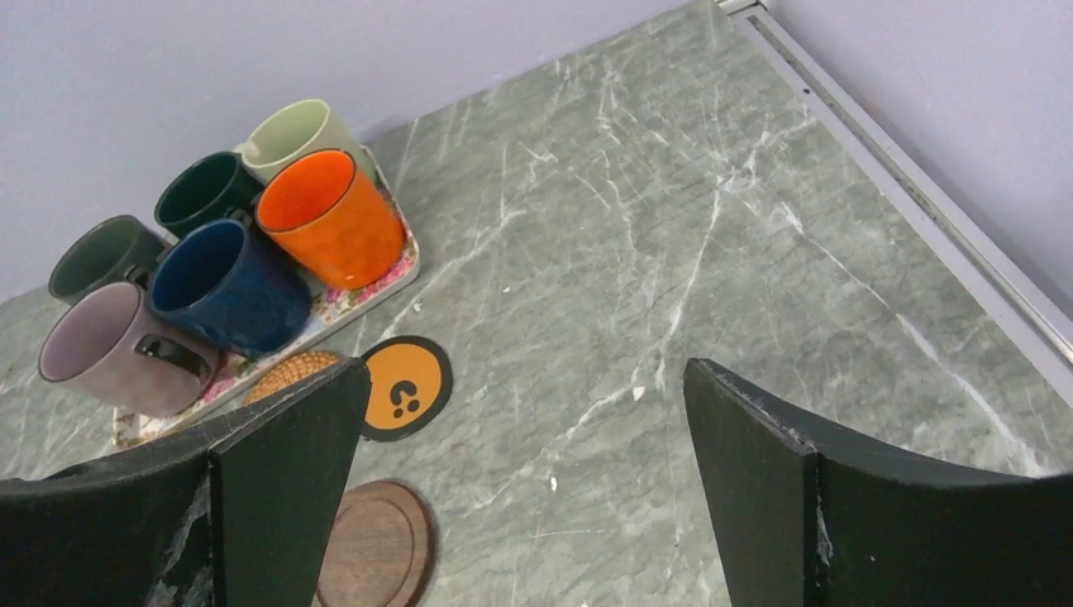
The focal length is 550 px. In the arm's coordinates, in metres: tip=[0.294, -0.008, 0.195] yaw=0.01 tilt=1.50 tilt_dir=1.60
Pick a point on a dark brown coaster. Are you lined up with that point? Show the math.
Dark brown coaster: at (381, 544)
Spot straight below the gripper: (652, 531)
Offset right in the picture ≈ -0.163 m
Offset up in the picture ≈ 0.004 m
Picture right, in the arm's axes = (cos(yaw), sin(yaw)) = (cos(0.01), sin(0.01)) = (1.000, 0.010)
Picture up, in the arm's axes = (-sin(yaw), cos(yaw)) = (-0.010, 1.000)
Move = offset right × picture right + offset up × picture up = -0.163 × (1.000, 0.010) + 0.004 × (-0.010, 1.000) = (-0.163, 0.002) m
Target = tip + move = (0.294, -0.008) + (-0.163, 0.002) = (0.131, -0.006) m
Distance to move = √((-0.163)² + 0.002²) = 0.163 m
Lined up (within 0.02 m)? 0.163 ≥ 0.02, so no
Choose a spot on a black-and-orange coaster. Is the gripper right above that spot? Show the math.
Black-and-orange coaster: at (408, 361)
Spot straight below the gripper: (652, 531)
Offset right in the picture ≈ -0.167 m
Offset up in the picture ≈ 0.132 m
Picture right, in the arm's axes = (cos(yaw), sin(yaw)) = (cos(0.01), sin(0.01)) = (1.000, 0.010)
Picture up, in the arm's axes = (-sin(yaw), cos(yaw)) = (-0.010, 1.000)
Move = offset right × picture right + offset up × picture up = -0.167 × (1.000, 0.010) + 0.132 × (-0.010, 1.000) = (-0.168, 0.130) m
Target = tip + move = (0.294, -0.008) + (-0.168, 0.130) = (0.126, 0.122) m
Distance to move = √((-0.168)² + 0.130²) = 0.212 m
Lined up (within 0.02 m)? 0.212 ≥ 0.02, so no
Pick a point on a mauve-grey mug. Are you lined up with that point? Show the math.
Mauve-grey mug: at (120, 357)
Spot straight below the gripper: (652, 531)
Offset right in the picture ≈ -0.359 m
Offset up in the picture ≈ 0.128 m
Picture right, in the arm's axes = (cos(yaw), sin(yaw)) = (cos(0.01), sin(0.01)) = (1.000, 0.010)
Picture up, in the arm's axes = (-sin(yaw), cos(yaw)) = (-0.010, 1.000)
Move = offset right × picture right + offset up × picture up = -0.359 × (1.000, 0.010) + 0.128 × (-0.010, 1.000) = (-0.360, 0.124) m
Target = tip + move = (0.294, -0.008) + (-0.360, 0.124) = (-0.066, 0.116) m
Distance to move = √((-0.360)² + 0.124²) = 0.381 m
Lined up (within 0.02 m)? 0.381 ≥ 0.02, so no
